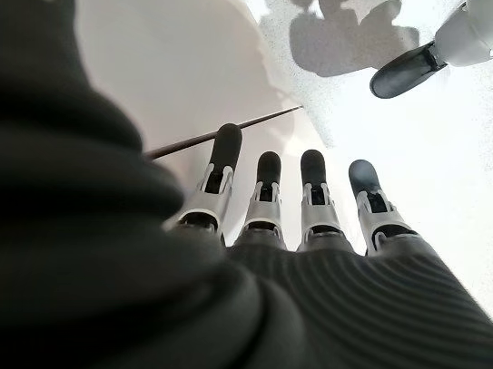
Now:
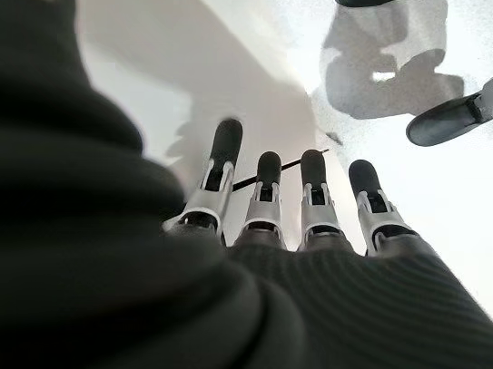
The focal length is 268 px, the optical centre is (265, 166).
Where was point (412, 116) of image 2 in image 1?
[375, 70]
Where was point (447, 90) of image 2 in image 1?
[405, 41]
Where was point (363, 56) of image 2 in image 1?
[325, 11]
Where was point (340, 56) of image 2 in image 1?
[302, 12]
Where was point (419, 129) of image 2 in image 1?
[382, 82]
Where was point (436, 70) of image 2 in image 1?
[393, 22]
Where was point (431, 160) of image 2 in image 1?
[393, 110]
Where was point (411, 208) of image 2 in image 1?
[377, 156]
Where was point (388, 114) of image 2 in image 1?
[352, 69]
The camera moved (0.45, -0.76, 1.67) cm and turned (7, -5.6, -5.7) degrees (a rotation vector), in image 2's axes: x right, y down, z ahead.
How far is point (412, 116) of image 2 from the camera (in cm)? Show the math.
Same point in image 1: (375, 70)
Lens distortion: small
With the camera's turn undone = (375, 70) rotated by (-7, 5.6, 5.7) degrees = (410, 115)
Disparity in x = 410 - 412 = -2 px, too small to triangulate
Depth by eye: about 50.3 cm
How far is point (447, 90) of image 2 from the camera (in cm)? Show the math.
Same point in image 1: (405, 41)
Lens distortion: small
With the camera's turn undone = (405, 41) rotated by (-7, 5.6, 5.7) degrees = (443, 89)
Disparity in x = 443 - 447 = -4 px, too small to triangulate
Depth by eye: about 48.2 cm
